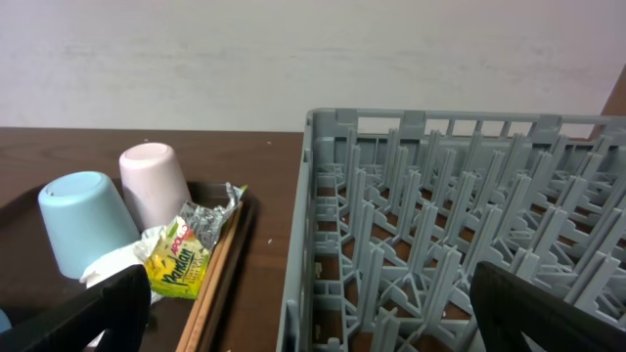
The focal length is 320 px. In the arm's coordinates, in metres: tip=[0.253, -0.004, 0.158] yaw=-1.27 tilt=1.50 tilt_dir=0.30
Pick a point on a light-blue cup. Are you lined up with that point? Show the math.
Light-blue cup: at (90, 225)
Where the gripper would land if lowered vertically: below the image
Gap right in the image ≈ -0.196 m
Gap up in the image ≈ 0.156 m
Image right, in the arm's axes = (cos(yaw), sin(yaw)) = (cos(-1.27), sin(-1.27)) = (0.296, -0.955)
Image up, in the arm's axes = (-sin(yaw), cos(yaw)) = (0.955, 0.296)
Move = gap right × image right + gap up × image up = -0.196 × (0.296, -0.955) + 0.156 × (0.955, 0.296) = (0.091, 0.233) m
New position = tip + move = (0.253, -0.004) + (0.091, 0.233) = (0.344, 0.229) m
Length of the move = √(0.091² + 0.233²) = 0.250 m
Lined up (within 0.02 m)? 0.250 ≥ 0.02, so no
